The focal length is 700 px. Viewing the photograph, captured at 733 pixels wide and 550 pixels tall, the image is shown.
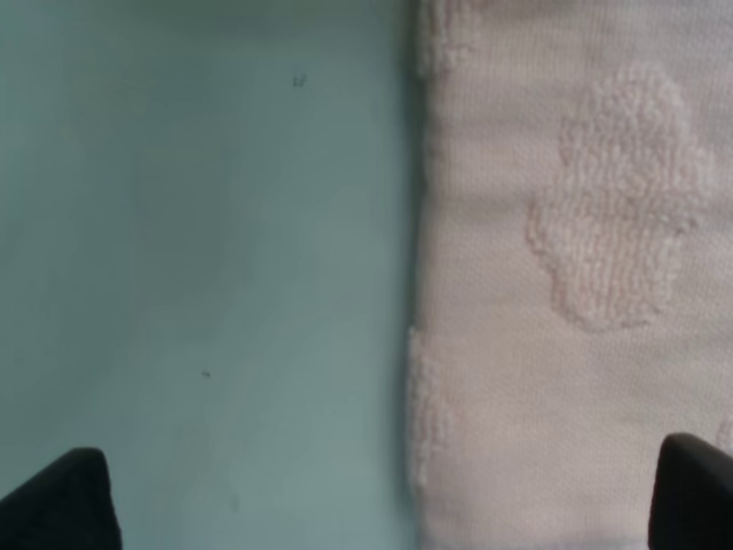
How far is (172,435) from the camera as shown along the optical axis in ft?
0.56

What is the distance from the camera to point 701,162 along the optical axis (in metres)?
0.13

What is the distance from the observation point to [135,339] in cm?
16.2

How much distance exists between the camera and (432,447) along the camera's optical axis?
0.478 feet

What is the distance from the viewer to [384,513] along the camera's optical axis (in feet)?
0.56

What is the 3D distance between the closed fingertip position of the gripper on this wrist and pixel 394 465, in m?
0.05

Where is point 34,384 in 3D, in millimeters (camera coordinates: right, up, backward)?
(-80, -26, -170)

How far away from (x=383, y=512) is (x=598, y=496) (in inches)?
1.97

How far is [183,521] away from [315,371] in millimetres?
57

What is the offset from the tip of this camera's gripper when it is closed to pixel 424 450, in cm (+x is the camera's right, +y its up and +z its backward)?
(0.9, -0.6, -2.6)

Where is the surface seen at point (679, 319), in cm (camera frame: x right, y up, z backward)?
(6.2, -0.8, -14.1)

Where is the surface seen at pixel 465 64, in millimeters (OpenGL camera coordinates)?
(17, 38, -127)

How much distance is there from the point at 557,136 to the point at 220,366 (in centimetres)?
8.9

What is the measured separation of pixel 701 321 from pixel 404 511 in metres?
0.08

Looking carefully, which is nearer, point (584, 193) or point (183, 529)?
point (584, 193)

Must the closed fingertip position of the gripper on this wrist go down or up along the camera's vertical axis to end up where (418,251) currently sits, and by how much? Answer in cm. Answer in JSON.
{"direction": "up", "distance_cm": 3.5}

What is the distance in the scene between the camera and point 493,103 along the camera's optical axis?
0.13 metres

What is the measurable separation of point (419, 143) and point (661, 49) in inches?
1.81

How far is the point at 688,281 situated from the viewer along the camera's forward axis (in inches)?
5.47

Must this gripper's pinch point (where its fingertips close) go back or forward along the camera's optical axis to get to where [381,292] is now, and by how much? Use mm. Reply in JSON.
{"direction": "forward", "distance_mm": 30}

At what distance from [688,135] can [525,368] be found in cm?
5.4

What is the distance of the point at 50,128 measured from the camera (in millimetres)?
148

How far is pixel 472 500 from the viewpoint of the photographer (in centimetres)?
14.9
